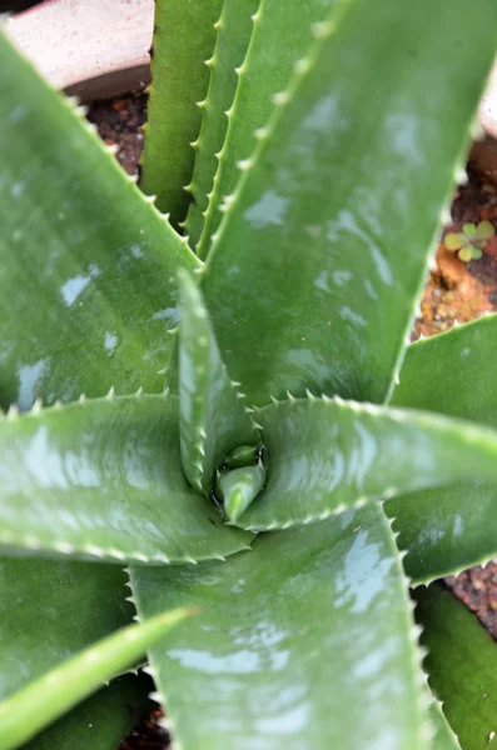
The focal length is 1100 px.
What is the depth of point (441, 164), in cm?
30.6
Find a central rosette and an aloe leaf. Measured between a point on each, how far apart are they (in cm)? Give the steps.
Central rosette: at (239, 480), depth ≈ 36.5 cm
Aloe leaf: at (207, 396), depth ≈ 33.6 cm
Difference across the image ≈ 3.0 cm
Depth difference = 36.5 - 33.6 = 2.9 cm
Total distance = √(difference across the image² + depth difference²) = √(3.0² + 2.9²) = 4.2 cm
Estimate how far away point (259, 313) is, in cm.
37.3
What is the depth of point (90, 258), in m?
0.374
